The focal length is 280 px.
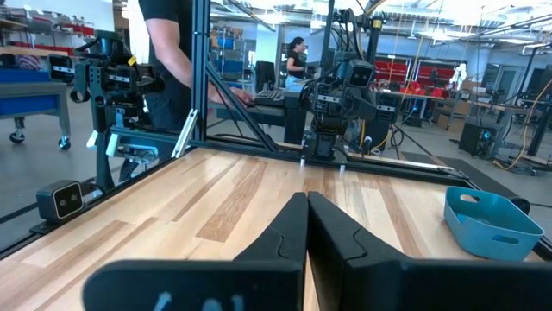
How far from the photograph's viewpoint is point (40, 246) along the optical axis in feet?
1.161

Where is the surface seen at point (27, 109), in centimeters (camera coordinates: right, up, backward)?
(-218.1, 42.7, -240.1)

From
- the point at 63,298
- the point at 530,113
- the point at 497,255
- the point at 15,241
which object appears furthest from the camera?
the point at 530,113

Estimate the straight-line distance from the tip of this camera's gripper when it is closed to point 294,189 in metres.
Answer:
0.498

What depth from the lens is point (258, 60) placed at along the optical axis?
4.585m

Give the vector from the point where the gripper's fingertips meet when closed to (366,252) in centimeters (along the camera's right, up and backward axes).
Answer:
(0.9, -0.2, 4.8)

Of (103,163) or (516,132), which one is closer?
(103,163)

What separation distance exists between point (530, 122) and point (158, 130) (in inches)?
211.06

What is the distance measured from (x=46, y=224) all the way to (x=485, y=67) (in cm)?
547.8

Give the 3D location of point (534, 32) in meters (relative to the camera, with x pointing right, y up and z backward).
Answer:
(3.764, 1.846, -4.057)

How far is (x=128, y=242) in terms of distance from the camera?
0.379m

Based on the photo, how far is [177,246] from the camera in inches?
15.05

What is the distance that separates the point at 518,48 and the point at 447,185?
4957 mm

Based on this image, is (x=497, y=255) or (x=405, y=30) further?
(x=405, y=30)

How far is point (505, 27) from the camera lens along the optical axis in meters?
4.101

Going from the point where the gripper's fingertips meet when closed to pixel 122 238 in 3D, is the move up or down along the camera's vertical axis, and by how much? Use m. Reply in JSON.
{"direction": "down", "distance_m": 0.094}

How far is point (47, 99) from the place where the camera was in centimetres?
255.6

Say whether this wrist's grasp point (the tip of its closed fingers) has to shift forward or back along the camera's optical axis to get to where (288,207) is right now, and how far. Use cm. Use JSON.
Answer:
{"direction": "back", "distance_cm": 2.0}

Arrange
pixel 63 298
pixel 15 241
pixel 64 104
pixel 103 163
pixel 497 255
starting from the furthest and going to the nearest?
pixel 64 104, pixel 103 163, pixel 497 255, pixel 15 241, pixel 63 298

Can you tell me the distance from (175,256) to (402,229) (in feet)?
1.239

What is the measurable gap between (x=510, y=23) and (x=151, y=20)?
17.243ft

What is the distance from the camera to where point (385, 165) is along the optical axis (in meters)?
0.805

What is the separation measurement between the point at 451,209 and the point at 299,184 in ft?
0.979

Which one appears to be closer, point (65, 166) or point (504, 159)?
point (65, 166)

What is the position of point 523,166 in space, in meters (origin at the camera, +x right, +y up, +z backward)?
(3.662, -0.117, -4.098)

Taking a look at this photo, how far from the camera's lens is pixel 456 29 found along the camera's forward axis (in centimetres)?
419.6

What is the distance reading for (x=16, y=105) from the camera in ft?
7.616
